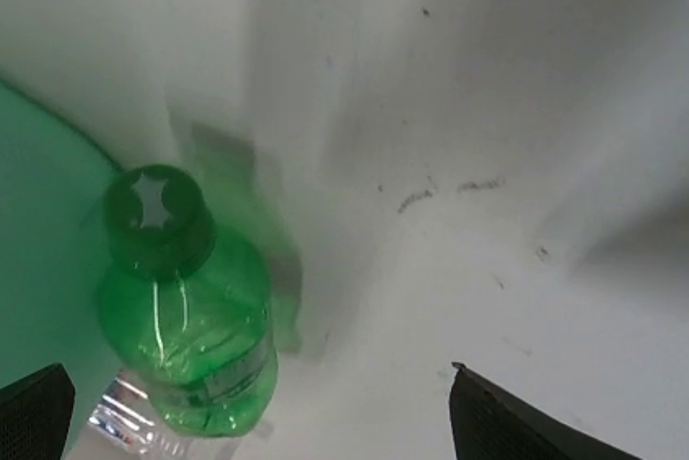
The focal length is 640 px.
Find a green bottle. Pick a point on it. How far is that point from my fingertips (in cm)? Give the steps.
Where the fingertips would meet: at (260, 374), depth ≈ 14.9 cm
Green bottle: at (183, 297), depth ≈ 20.1 cm
Ahead = object depth − fingertip depth = 20.1 − 14.9 = 5.2 cm
Right of the fingertips ≈ -2.6 cm
Down from the fingertips ≈ -1.8 cm
Straight-line distance = √(ahead² + right² + down²) = √(5.2² + (-2.6)² + (-1.8)²) = 6.1 cm
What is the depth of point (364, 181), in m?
0.17
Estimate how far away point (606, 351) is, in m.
0.18
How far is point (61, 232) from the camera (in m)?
0.23
